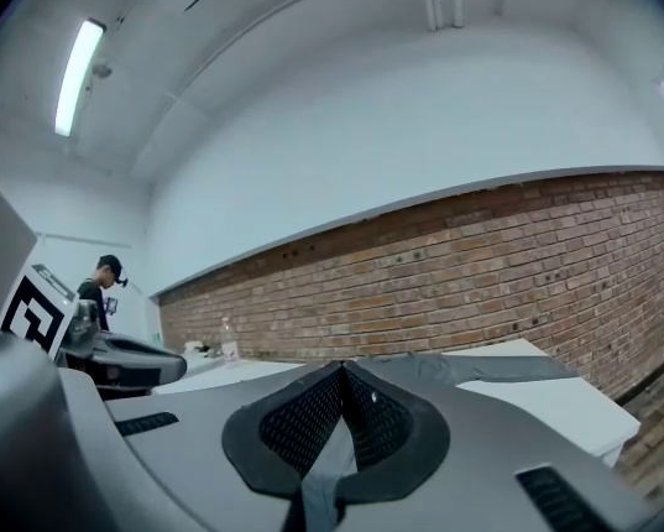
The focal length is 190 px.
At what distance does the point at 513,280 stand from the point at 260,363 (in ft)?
4.670

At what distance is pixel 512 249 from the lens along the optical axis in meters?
0.627

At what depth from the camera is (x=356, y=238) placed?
3.088 feet

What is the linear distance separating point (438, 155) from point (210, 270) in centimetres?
159.1

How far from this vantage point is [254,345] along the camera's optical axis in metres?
1.175

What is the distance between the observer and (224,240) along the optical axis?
1.184 metres

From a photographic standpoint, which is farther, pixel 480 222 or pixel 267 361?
pixel 267 361

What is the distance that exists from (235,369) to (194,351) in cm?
68.8

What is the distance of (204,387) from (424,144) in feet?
4.959

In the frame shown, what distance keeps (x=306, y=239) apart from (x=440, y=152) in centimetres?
80.8

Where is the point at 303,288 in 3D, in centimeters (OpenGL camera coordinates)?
(-16.1, -12.9, -104.6)

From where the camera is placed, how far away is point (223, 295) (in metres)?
1.355

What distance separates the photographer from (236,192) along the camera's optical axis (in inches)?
46.44

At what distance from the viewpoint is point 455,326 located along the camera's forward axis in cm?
70.6

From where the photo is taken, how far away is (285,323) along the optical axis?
1080 millimetres

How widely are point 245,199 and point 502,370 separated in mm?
1493

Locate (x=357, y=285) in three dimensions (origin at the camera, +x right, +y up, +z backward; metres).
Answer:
(0.129, -0.095, -0.916)

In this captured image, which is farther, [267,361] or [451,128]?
[267,361]

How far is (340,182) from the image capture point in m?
0.853

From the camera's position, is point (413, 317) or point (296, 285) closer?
point (413, 317)

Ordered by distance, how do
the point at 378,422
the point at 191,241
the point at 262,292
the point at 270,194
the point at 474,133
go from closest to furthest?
the point at 378,422
the point at 474,133
the point at 270,194
the point at 262,292
the point at 191,241

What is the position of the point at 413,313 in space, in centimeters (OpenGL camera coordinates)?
(37.2, -21.7, -79.2)

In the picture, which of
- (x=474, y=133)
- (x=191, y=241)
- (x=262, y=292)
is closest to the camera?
(x=474, y=133)
